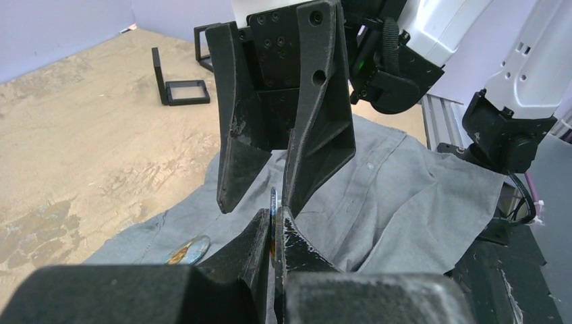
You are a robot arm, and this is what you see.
**For this image, determine the depth of the point at column 71, row 108. Answer in centimeters. No need to be exact. Just the number.**
45

**distance from the point at column 103, row 221 to the point at column 475, row 46 in centimeters? No need to be exact. Just the number.**
70

**Check whether the distance from the camera to the point at column 356, row 254 is below 10 centimetres.**
No

**Tell me how far it is between the point at column 356, row 254 and the point at column 282, row 55. Answer in centimeters. No need to be exact. Just the number.**
21

**Estimate depth: the point at column 555, row 130. Answer in centimeters. No need to be exact. Just the number.**
61

